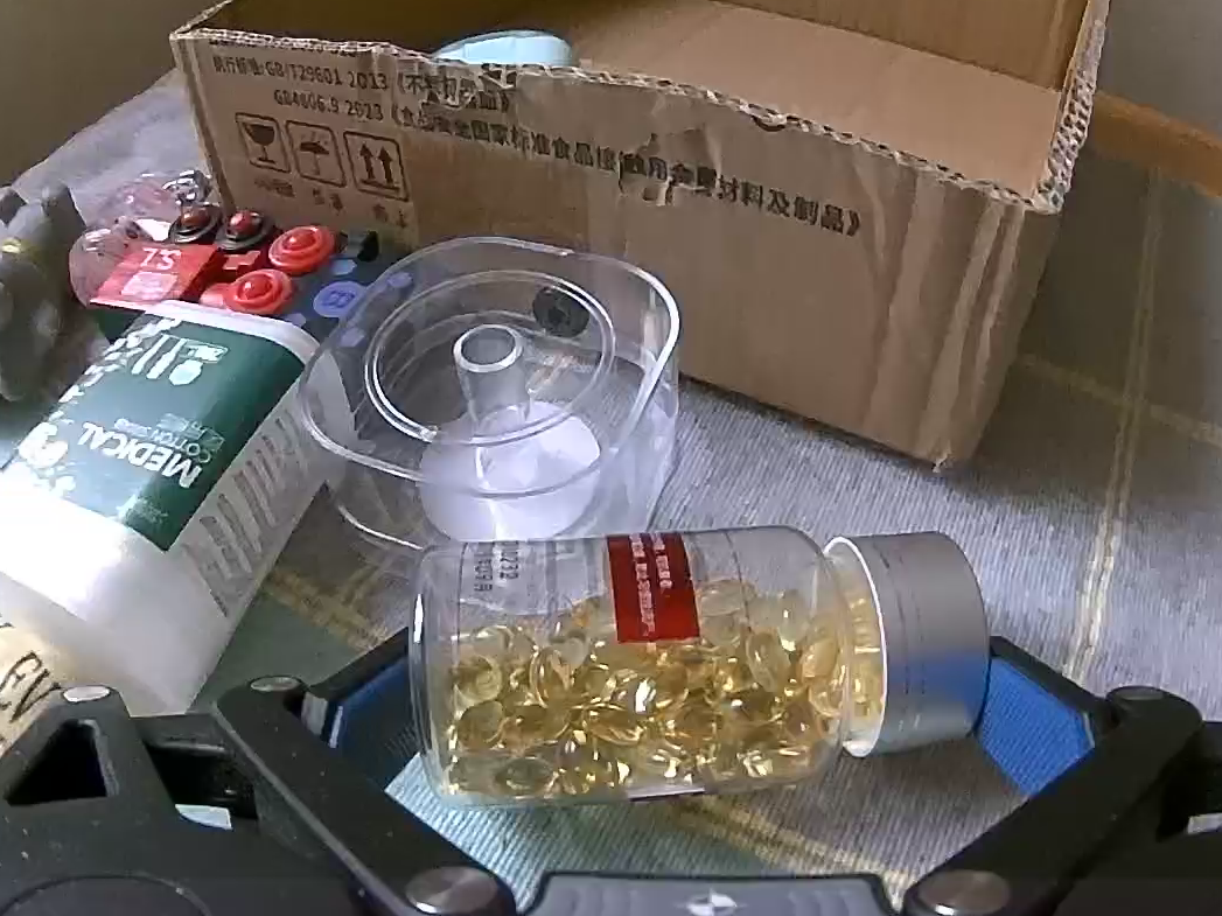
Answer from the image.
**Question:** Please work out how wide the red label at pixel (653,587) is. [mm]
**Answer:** 12mm

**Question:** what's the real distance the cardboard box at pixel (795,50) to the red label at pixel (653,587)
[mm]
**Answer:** 290mm

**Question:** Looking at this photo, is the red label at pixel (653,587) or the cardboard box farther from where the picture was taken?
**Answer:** the cardboard box

